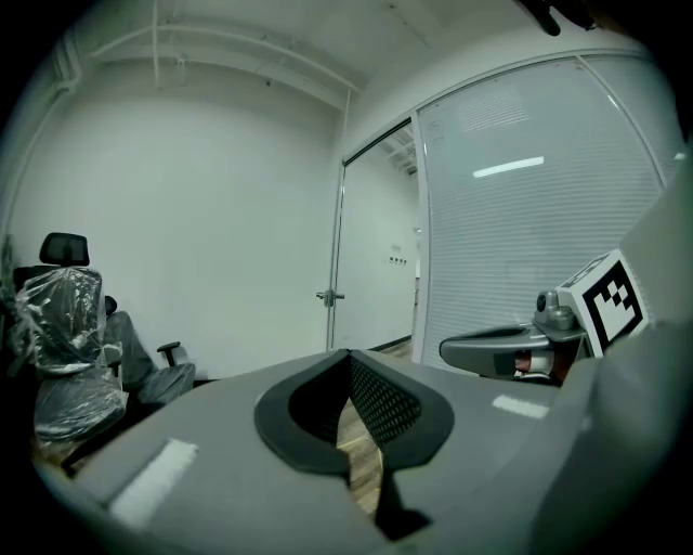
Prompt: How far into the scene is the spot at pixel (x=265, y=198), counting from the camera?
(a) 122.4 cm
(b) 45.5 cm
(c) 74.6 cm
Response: a

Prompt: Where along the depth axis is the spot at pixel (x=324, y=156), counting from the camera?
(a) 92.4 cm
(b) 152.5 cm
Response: b

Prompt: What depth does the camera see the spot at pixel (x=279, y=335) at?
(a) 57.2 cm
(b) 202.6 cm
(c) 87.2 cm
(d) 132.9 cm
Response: d

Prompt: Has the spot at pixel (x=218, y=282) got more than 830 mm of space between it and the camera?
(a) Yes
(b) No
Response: a

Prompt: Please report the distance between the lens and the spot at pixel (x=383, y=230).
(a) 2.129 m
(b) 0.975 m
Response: a

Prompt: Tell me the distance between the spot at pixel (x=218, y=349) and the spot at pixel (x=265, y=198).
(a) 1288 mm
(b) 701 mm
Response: a

